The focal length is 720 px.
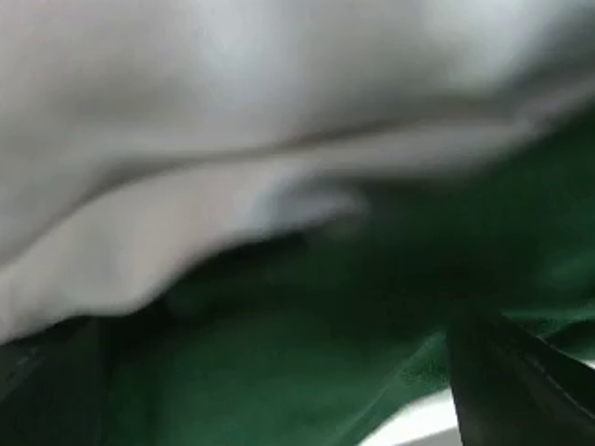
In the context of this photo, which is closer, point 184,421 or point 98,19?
point 98,19

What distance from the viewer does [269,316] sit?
5.06 inches

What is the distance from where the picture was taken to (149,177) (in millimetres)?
109

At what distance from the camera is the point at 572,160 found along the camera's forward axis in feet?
0.37

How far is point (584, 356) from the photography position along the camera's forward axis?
0.473 feet

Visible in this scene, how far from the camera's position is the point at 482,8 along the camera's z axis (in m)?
0.09

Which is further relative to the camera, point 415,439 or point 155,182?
point 415,439

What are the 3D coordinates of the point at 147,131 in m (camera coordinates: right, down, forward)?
(-0.021, -0.013, 0.101)

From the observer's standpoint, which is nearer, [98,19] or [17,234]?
[98,19]

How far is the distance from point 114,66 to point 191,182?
2.2cm

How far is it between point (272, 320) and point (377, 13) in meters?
0.06

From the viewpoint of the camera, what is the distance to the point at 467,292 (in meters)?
0.13

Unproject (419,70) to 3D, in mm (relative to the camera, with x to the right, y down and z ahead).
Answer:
(17, -21, 100)

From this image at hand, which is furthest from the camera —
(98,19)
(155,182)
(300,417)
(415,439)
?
(415,439)

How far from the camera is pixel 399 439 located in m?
0.20

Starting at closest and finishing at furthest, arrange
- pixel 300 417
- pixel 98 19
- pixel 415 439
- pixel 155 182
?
pixel 98 19 → pixel 155 182 → pixel 300 417 → pixel 415 439

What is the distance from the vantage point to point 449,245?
4.73 inches

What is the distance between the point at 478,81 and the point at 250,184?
0.04 m

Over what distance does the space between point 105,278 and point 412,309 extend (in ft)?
0.17

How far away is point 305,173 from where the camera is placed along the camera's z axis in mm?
107

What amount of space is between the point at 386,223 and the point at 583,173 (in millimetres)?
31

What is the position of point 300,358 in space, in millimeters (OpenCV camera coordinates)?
(0, 24, 129)

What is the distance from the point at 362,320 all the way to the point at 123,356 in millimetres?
47
